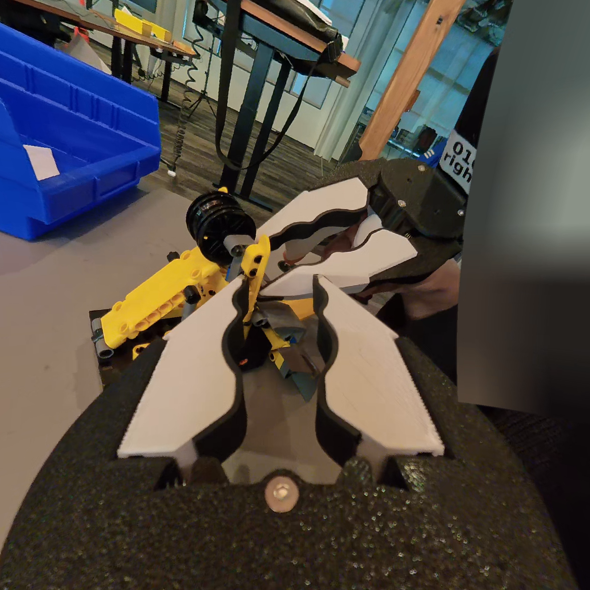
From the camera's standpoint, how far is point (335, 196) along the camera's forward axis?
19.5 centimetres

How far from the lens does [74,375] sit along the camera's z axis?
16.4 centimetres

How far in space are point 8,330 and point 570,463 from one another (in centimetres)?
36.4

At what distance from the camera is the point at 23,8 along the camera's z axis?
174.1 centimetres

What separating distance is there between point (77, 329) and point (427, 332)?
0.281m

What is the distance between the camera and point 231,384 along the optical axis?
3.00 inches

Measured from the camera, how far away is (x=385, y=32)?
4588 millimetres

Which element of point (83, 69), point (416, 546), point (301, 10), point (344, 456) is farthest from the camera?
point (301, 10)

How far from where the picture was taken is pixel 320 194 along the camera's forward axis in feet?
0.632

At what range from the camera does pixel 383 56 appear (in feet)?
15.228

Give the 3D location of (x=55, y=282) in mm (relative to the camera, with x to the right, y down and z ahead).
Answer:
(-177, -9, 209)

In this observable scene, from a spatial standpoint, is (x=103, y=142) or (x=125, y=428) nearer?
(x=125, y=428)

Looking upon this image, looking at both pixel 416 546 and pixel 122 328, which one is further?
pixel 122 328

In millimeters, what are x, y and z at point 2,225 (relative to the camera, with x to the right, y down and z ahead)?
(-226, -53, 219)

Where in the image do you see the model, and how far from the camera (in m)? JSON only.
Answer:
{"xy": [161, 298], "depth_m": 0.149}

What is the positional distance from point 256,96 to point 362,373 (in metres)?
1.541

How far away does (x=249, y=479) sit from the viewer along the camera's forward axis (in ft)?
0.526

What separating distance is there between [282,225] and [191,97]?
5.611 metres
